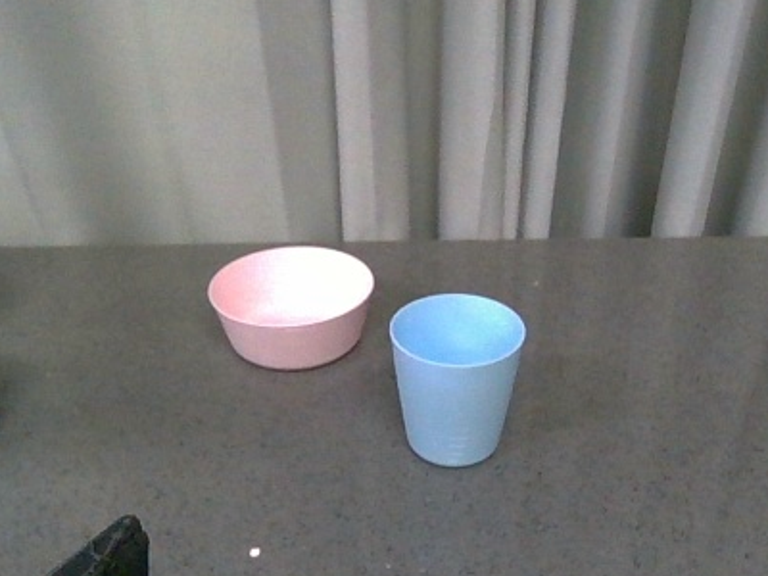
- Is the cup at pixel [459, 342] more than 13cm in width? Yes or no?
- no
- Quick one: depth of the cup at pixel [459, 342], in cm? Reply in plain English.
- The estimated depth of the cup at pixel [459, 342] from the camera is 47.2cm.
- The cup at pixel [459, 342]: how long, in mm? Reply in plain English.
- In real life, the cup at pixel [459, 342] is about 103mm long.
